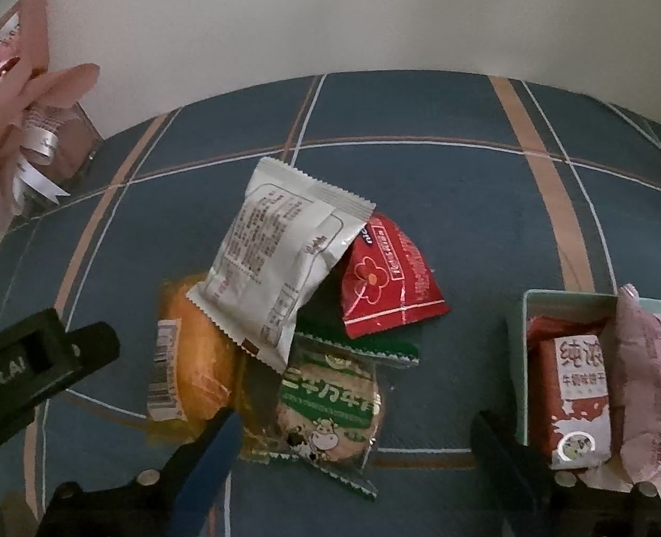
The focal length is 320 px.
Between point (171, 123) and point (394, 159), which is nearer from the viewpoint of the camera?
point (394, 159)

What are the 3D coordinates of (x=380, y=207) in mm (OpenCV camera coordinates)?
(33, -42, 213)

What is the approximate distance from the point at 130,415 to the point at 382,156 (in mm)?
262

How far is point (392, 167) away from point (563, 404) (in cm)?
19.4

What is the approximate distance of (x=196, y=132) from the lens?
0.327 meters

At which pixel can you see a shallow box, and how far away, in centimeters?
(527, 314), 13.3 centimeters

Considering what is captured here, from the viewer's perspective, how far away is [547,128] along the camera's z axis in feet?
0.794

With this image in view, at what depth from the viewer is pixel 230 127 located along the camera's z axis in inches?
12.34

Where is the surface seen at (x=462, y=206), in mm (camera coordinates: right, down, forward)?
(88, -44, 203)

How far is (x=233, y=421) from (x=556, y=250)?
0.208m

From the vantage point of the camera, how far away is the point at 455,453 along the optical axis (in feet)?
0.420

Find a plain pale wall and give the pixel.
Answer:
(348, 14)

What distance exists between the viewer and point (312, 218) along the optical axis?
0.139 m

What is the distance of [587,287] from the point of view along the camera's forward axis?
0.157 metres

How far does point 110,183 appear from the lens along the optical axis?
32.5 cm

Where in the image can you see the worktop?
[453, 161]

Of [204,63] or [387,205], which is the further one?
[204,63]

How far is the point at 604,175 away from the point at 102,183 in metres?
0.551

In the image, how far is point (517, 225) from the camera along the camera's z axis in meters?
0.188

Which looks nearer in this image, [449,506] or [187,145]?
[449,506]
